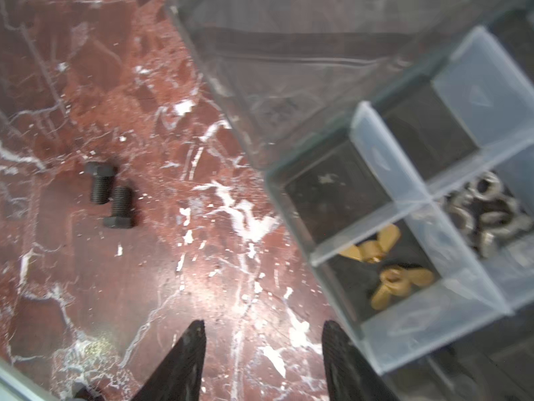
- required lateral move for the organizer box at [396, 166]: right
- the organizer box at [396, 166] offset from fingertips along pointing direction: 7 cm
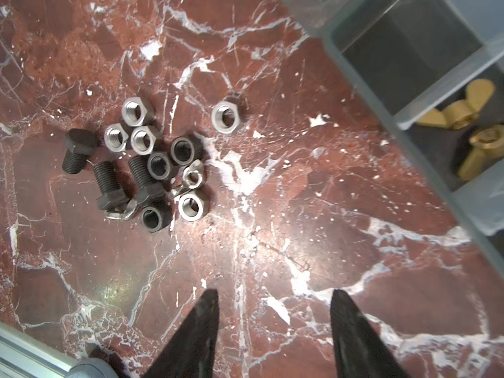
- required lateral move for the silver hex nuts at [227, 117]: left
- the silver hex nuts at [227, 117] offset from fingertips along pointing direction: 14 cm
